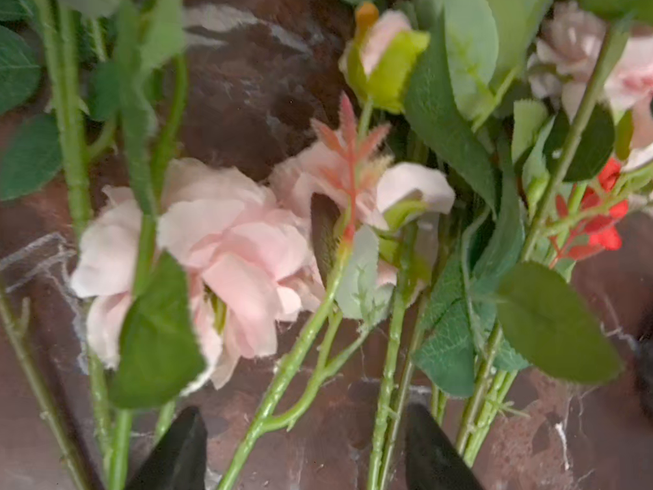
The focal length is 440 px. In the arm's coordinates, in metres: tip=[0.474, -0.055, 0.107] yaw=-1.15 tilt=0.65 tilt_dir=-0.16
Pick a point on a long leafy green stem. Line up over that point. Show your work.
Long leafy green stem: pixel (620, 29)
Where the gripper would land: (234, 355)
Offset right in the picture: about 0.116 m
Offset up in the picture: about 0.100 m
Picture right, in the arm's axes = (cos(yaw), sin(yaw)) = (cos(-1.15), sin(-1.15)) = (0.408, -0.913)
Picture up, in the arm's axes = (-sin(yaw), cos(yaw)) = (0.913, 0.408)
Move = offset right * picture right + offset up * picture up = 0.116 * (0.408, -0.913) + 0.100 * (0.913, 0.408) = (0.139, -0.065) m
Goal = tip + move = (0.474, -0.055) + (0.139, -0.065) = (0.613, -0.120) m
Length of the move = sqrt(0.139^2 + (-0.065)^2) = 0.153 m
Lined up already (within 0.02 m)? 0.153 >= 0.02, so no
